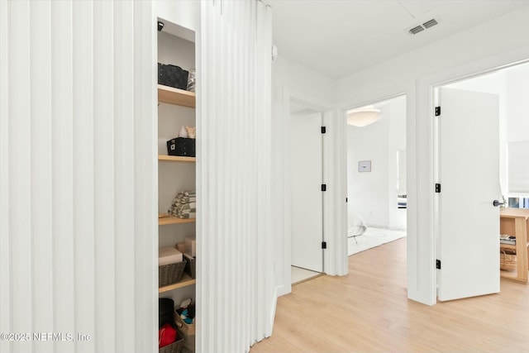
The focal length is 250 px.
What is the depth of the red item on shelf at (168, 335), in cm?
158.5
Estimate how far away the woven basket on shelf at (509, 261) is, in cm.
325.0
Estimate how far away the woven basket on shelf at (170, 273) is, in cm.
152.0
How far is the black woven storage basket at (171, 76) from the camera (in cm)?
156.2
